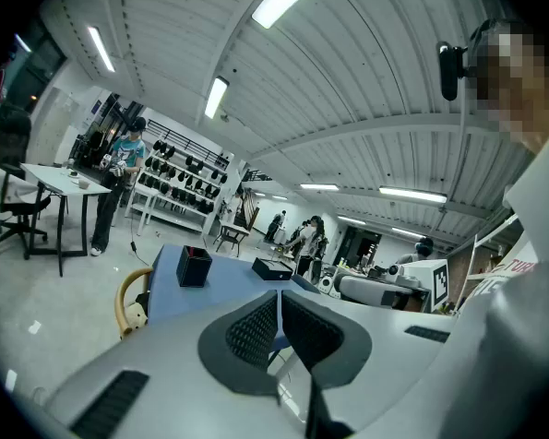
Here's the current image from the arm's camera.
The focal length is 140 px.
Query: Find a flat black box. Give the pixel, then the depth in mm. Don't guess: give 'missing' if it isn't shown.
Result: 271,269, 754 mm
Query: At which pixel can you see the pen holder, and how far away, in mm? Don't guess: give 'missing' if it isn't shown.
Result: 194,266, 403 mm
